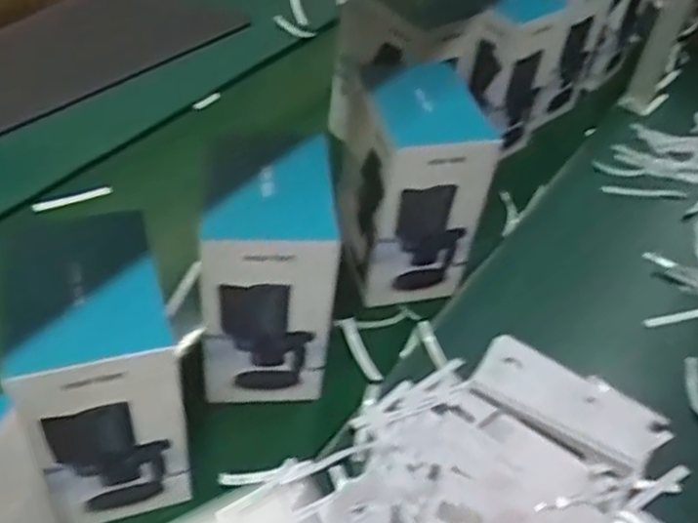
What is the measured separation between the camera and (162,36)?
1.210 meters

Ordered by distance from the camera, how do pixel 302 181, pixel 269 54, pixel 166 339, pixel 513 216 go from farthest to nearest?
pixel 269 54 > pixel 513 216 > pixel 302 181 > pixel 166 339

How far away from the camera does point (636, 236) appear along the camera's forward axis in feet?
3.291

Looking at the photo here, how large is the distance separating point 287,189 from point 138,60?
2.126 ft

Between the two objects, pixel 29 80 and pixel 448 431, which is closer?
pixel 448 431

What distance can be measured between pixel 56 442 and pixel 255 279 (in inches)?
7.92

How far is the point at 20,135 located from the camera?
1.025 meters

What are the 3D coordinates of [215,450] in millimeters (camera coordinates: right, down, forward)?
(-140, 198, 781)

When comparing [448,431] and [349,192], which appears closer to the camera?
[448,431]

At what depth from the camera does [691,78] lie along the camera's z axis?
144.2 cm

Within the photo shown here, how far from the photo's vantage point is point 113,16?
1217mm

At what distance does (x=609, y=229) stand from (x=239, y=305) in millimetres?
593

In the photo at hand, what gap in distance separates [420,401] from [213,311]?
25.0 cm

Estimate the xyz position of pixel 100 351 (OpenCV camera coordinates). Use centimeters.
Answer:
(-17.2, 6.3, 51.7)

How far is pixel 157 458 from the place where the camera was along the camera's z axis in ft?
2.038

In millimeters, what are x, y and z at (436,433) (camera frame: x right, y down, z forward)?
(87, 170, 736)

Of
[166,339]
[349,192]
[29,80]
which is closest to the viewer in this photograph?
[166,339]

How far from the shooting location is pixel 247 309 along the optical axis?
0.663m

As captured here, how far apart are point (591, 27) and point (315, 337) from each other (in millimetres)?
659

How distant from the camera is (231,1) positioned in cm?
129.3

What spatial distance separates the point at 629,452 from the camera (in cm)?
76.5

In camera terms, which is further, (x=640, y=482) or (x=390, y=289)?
(x=390, y=289)

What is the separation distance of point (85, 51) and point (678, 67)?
3.225 feet
